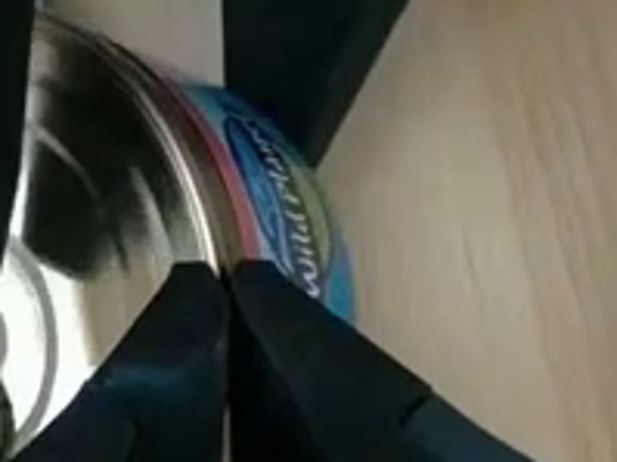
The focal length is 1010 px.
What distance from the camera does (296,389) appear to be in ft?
0.261

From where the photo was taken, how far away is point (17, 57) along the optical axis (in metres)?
0.104

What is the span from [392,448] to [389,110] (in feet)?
0.377

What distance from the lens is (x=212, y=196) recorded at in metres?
0.115

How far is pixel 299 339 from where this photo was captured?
0.087 m

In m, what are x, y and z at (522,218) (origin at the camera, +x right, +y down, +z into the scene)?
(0.033, -0.002, 0.173)

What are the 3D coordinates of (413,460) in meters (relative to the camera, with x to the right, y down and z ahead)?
(0.006, 0.014, 0.068)

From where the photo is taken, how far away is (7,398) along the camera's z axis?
0.389 ft

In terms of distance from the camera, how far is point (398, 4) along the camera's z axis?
0.150 meters

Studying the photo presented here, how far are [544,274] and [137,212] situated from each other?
0.259 ft

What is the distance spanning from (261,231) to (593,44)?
0.081m

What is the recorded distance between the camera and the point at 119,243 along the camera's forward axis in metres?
0.117

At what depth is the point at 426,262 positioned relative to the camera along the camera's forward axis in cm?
17.3

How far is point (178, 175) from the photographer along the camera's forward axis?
0.373 feet

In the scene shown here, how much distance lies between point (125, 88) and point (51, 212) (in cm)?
1.8

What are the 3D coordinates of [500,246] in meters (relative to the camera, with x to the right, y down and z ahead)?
(0.030, 0.002, 0.172)

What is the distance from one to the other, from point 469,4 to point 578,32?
1.8cm

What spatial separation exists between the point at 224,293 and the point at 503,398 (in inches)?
3.25
